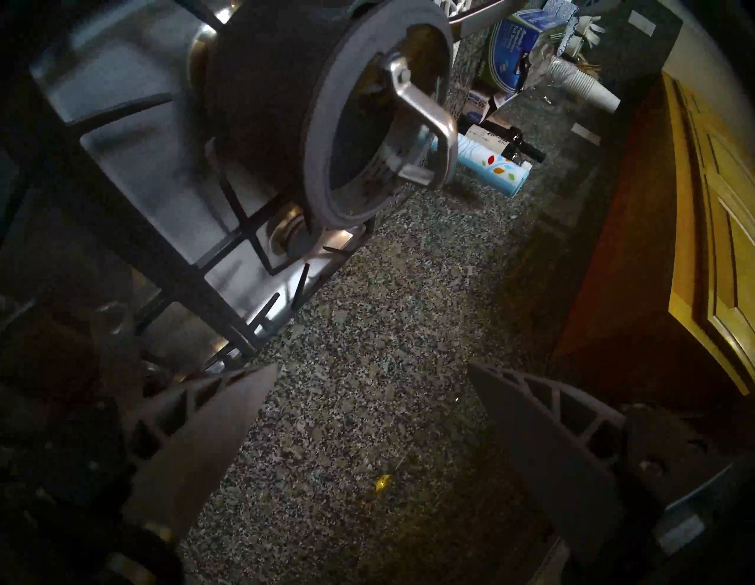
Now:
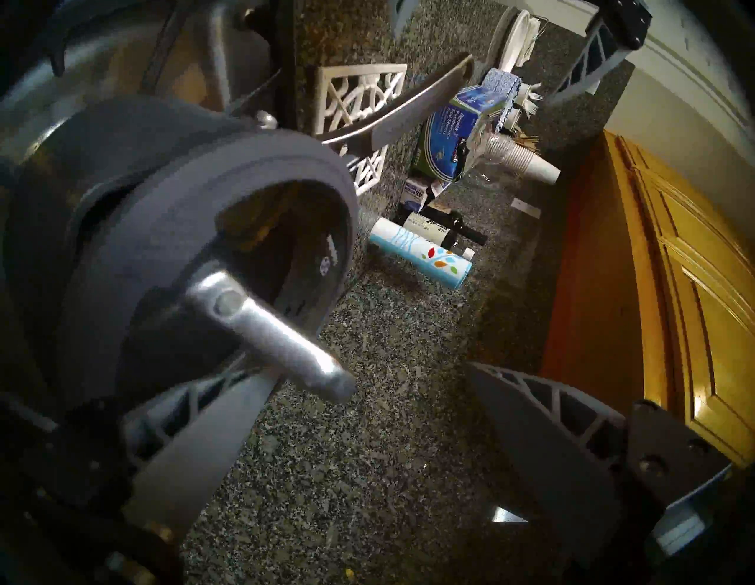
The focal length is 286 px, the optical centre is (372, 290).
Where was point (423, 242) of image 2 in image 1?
[483, 150]
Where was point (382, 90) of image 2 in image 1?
[455, 4]
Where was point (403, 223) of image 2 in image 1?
[464, 133]
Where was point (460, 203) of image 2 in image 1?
[520, 123]
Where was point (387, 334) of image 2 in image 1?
[443, 236]
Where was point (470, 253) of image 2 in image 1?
[528, 166]
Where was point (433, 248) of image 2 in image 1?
[493, 156]
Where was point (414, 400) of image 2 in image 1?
[465, 293]
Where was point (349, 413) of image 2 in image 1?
[408, 297]
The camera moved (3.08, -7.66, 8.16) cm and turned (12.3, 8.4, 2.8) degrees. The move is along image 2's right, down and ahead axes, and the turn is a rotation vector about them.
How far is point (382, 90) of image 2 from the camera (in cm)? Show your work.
Match in image 1: (455, 4)
Lens distortion: too large to triangulate
Depth ≈ 32.3 cm
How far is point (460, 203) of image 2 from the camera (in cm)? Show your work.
Match in image 1: (520, 123)
Lens distortion: too large to triangulate
Depth ≈ 95.3 cm
